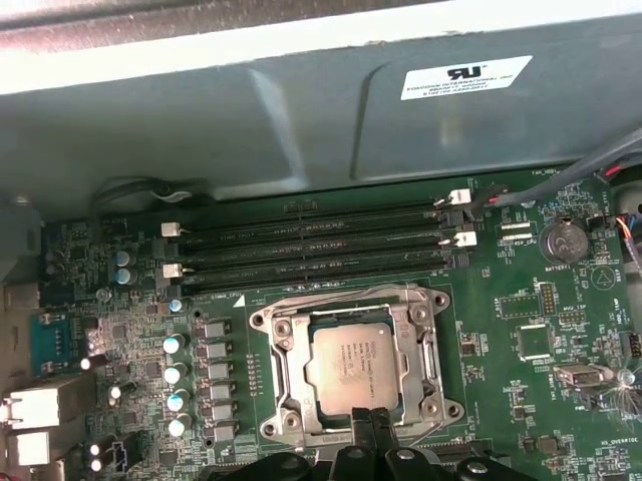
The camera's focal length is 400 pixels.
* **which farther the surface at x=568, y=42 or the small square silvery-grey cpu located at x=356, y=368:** The small square silvery-grey cpu located at x=356, y=368.
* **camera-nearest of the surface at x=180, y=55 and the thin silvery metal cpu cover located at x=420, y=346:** The surface at x=180, y=55.
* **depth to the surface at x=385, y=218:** 8 in.
